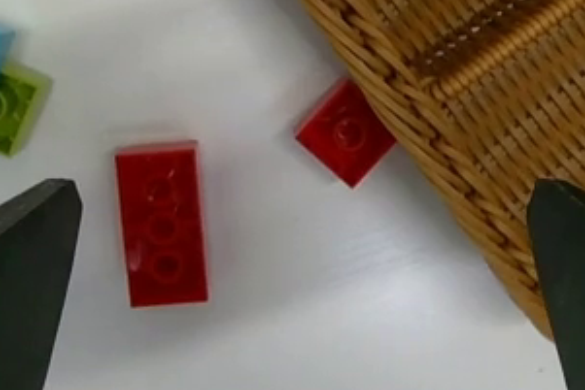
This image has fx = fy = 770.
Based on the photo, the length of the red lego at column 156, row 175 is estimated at 65 mm.
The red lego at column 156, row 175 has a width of 31 mm.
